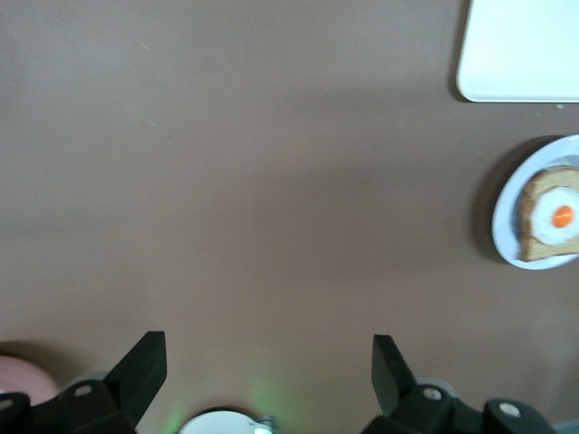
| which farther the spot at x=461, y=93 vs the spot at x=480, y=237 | The spot at x=480, y=237 |
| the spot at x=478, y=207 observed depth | 22 inches |
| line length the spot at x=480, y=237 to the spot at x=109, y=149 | 22 inches |
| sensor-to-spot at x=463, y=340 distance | 26 inches |
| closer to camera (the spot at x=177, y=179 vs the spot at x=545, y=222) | The spot at x=177, y=179 |
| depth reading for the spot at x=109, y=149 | 17 inches |
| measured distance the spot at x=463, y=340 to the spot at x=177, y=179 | 23 inches |
